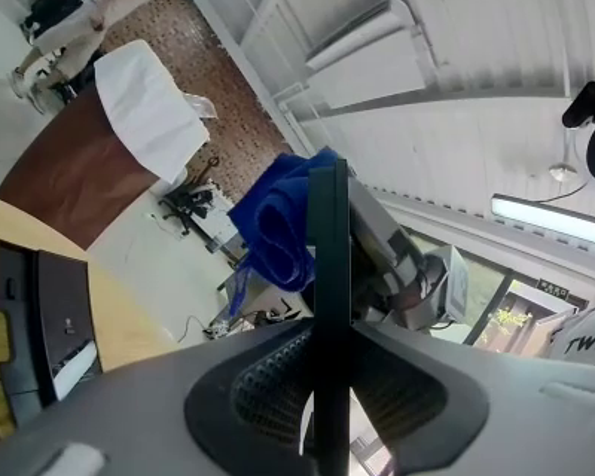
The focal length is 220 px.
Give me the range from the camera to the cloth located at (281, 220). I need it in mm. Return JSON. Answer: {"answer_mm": 144}
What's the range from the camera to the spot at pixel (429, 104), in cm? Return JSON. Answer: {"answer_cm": 157.6}
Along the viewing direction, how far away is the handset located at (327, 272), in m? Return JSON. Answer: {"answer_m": 0.108}
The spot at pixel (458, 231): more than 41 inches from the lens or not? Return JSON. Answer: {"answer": true}
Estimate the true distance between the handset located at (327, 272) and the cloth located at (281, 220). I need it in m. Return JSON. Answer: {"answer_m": 0.052}
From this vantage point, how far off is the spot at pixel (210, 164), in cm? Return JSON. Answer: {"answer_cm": 344.9}
